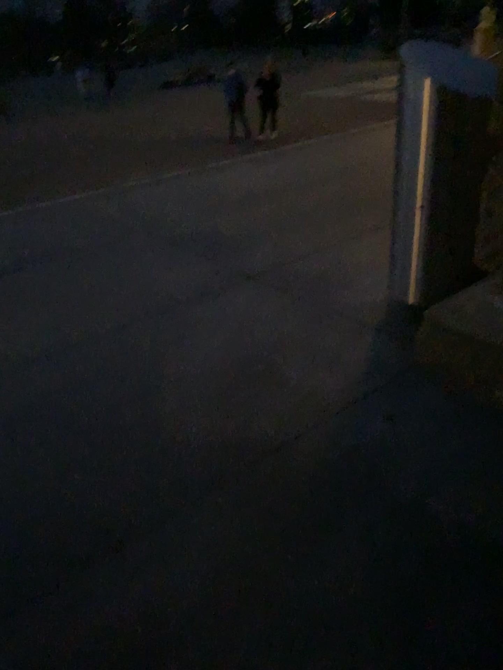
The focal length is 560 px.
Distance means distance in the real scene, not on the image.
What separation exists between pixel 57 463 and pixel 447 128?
2125 mm

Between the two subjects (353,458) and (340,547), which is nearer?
(340,547)

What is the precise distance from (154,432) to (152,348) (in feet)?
2.14

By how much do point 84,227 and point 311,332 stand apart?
2.59 meters

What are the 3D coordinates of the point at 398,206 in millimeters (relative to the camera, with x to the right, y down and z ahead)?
(752, -616, 2836)

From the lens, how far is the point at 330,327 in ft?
9.23

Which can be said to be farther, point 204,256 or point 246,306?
point 204,256

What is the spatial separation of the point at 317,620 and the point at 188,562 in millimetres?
412

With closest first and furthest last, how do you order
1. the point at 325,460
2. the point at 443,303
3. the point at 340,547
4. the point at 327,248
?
the point at 340,547 → the point at 325,460 → the point at 443,303 → the point at 327,248

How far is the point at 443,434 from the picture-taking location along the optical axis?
2.06 metres

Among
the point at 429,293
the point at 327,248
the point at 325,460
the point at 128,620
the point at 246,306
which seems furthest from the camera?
the point at 327,248

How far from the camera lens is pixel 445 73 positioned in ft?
7.77

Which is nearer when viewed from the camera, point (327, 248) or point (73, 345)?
point (73, 345)

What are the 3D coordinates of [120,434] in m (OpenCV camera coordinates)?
(-0.52, 0.42, 2.21)

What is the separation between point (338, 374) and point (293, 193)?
9.42 feet

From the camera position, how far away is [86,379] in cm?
258

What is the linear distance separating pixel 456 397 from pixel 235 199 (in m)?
3.23

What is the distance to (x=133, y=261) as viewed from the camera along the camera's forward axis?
12.6 ft

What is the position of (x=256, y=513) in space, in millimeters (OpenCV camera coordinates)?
(21, 601, 1806)

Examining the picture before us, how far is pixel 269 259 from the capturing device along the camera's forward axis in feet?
12.1

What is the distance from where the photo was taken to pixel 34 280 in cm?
371

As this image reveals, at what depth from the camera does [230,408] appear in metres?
2.31

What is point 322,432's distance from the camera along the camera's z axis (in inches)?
84.1
